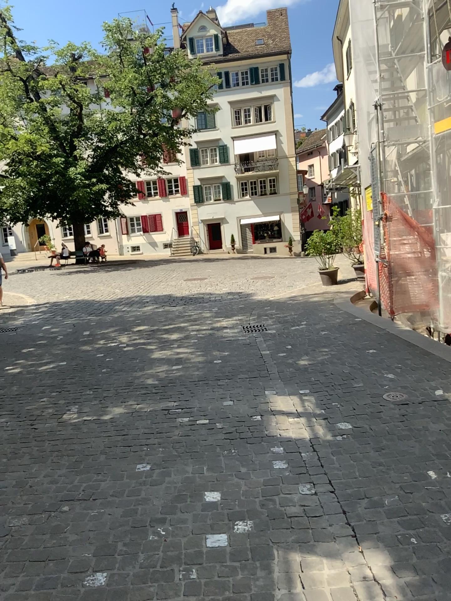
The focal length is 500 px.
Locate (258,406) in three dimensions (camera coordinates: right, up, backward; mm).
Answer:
(270, -908, -4242)

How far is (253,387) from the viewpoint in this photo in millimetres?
4727

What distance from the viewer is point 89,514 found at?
108 inches

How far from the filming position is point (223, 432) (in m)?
3.75

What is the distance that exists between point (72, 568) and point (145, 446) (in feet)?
4.32

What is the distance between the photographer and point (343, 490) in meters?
2.79

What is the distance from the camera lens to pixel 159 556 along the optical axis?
2326 mm

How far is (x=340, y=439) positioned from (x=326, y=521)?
3.25 ft

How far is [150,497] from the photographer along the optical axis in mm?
2867

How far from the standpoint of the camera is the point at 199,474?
311 centimetres

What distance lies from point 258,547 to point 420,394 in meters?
2.29

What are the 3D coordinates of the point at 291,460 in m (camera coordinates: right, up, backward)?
(0.42, -1.04, -3.22)

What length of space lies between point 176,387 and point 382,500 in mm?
2600

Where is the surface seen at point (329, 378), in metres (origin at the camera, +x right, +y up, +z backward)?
(0.97, -0.75, -4.76)

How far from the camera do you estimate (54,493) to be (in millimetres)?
2998

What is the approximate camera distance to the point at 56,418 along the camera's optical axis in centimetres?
427

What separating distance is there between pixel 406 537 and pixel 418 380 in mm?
2285
